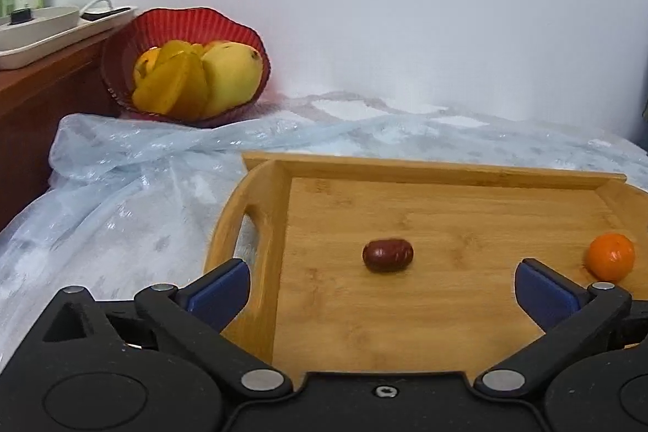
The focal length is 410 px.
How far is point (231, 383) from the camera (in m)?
0.06
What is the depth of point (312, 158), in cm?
33.9
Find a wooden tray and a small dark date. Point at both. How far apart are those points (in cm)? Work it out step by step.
Wooden tray: at (315, 313), depth ≈ 21.6 cm
Small dark date: at (382, 255), depth ≈ 24.6 cm
Gap across the image ≈ 4.6 cm
Depth gap = 24.6 - 21.6 = 3.0 cm
Total distance = √(gap across the image² + depth gap²) = √(4.6² + 3.0²) = 5.5 cm
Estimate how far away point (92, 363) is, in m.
0.05
